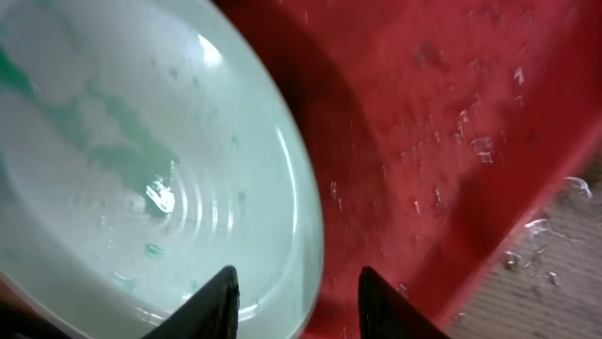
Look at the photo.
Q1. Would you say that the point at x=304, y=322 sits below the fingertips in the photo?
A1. yes

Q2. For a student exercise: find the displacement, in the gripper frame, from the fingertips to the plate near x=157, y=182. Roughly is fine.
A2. left by 6 centimetres, up by 1 centimetre and forward by 4 centimetres

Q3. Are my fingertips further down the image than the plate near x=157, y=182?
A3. yes

